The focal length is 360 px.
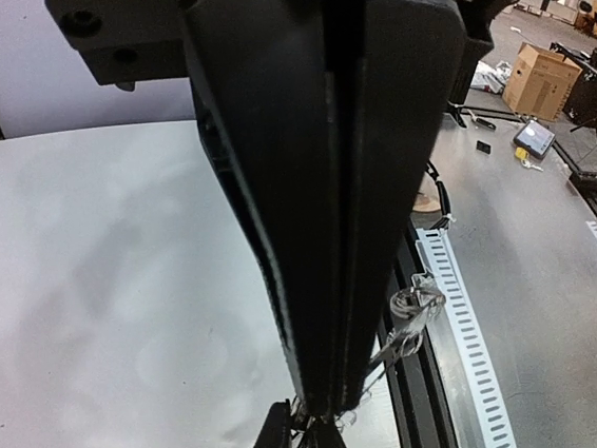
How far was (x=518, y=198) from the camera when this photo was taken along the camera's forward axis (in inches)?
21.24

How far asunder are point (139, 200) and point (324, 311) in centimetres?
47.3

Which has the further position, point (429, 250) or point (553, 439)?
point (429, 250)

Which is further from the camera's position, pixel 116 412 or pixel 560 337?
pixel 560 337

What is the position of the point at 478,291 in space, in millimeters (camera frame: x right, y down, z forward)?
(227, 84, 413)

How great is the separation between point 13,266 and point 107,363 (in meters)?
0.211

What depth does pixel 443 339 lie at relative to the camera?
36.9cm

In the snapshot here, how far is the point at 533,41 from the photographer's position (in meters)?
3.322

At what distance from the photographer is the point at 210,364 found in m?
0.334

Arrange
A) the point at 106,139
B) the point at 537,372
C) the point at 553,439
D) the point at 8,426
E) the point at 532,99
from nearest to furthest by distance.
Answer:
the point at 8,426
the point at 553,439
the point at 537,372
the point at 106,139
the point at 532,99

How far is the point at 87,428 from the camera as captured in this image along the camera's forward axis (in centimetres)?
26.9

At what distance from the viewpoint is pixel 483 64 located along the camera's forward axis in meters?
2.741

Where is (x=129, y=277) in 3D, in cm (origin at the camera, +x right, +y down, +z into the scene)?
(-19.8, 6.3, 39.0)

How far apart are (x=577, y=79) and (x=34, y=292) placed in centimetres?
357.9

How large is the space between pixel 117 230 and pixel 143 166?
5.15 inches

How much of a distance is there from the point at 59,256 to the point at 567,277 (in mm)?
713

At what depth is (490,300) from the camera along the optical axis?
40.4 cm

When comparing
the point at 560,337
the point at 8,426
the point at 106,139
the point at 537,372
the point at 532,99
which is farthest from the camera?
the point at 532,99

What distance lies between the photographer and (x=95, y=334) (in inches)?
13.24

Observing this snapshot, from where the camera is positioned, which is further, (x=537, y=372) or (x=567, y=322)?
(x=567, y=322)

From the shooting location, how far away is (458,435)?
0.297 meters

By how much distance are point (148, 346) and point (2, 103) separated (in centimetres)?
63.9

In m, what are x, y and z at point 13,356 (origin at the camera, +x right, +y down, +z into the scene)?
(-0.319, 0.150, 0.299)
